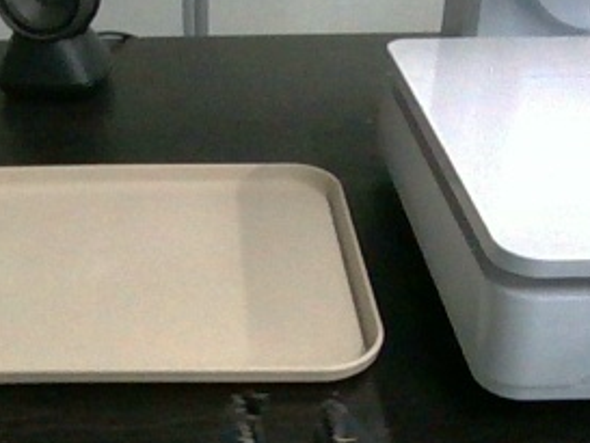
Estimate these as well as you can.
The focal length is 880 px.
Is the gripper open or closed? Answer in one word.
Open
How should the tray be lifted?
Grip it by its raised rim and keep it level.
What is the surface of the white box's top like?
Smooth and shiny
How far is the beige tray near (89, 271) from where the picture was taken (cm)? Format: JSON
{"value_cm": 50.4}
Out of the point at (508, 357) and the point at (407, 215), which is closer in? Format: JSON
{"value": "point at (508, 357)"}
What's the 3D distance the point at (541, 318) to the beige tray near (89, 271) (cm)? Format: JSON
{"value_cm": 25.6}
